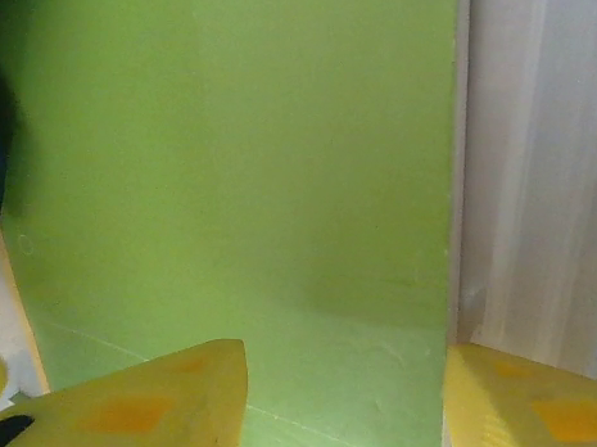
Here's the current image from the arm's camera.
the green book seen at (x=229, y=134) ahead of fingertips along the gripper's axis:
2 centimetres.
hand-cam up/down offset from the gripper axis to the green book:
4 centimetres up.
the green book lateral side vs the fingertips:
Left.
